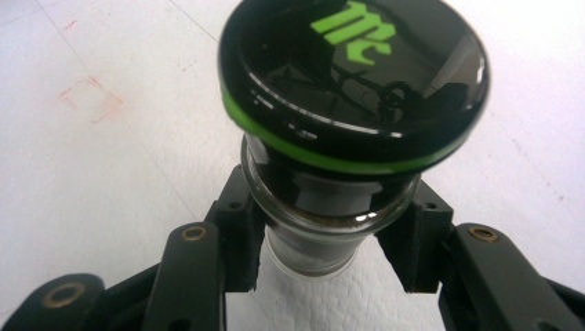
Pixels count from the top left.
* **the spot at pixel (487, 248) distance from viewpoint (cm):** 6.1
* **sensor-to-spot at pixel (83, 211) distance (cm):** 17.0
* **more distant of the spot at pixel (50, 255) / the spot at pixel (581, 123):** spot at pixel (581, 123)
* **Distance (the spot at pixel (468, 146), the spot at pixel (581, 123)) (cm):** 7.9
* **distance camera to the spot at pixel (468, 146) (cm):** 18.5
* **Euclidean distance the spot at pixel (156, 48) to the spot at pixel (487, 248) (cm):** 25.3
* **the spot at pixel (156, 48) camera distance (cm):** 23.6
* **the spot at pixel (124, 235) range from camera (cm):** 16.3
